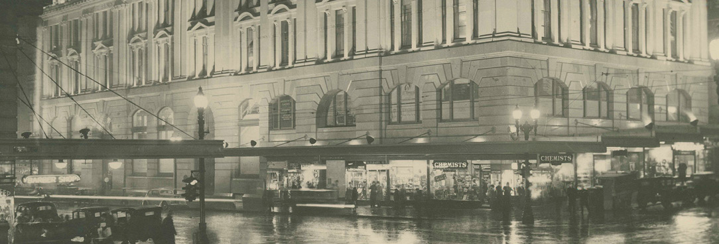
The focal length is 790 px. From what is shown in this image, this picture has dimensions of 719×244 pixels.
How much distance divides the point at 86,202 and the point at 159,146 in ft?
84.5

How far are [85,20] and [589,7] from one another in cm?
4328

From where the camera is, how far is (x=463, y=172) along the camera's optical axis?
136 ft

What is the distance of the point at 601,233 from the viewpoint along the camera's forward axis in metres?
29.0

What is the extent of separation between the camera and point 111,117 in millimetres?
64062

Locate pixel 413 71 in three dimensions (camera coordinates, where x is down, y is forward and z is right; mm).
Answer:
(-2740, 43125, 2958)

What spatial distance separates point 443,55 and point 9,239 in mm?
23120

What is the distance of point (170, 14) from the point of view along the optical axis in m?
59.0

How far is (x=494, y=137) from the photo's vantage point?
129ft

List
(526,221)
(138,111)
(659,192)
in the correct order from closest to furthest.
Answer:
1. (526,221)
2. (659,192)
3. (138,111)

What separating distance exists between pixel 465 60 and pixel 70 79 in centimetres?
4237

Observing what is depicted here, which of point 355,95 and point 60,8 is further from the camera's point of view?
point 60,8

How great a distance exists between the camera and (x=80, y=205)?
5403cm

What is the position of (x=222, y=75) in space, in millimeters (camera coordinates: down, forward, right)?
(-3173, 54250, -9427)

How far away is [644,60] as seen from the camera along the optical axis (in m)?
46.0

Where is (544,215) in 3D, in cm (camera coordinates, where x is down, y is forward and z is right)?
(439, 3709, 872)

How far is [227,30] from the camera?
5412cm

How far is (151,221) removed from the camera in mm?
26750

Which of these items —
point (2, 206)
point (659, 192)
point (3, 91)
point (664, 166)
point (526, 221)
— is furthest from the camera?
point (664, 166)

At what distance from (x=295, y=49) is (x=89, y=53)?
25.3 meters

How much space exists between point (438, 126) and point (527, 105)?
500 cm

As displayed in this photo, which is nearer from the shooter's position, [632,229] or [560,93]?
[632,229]

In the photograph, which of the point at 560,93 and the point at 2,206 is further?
the point at 560,93
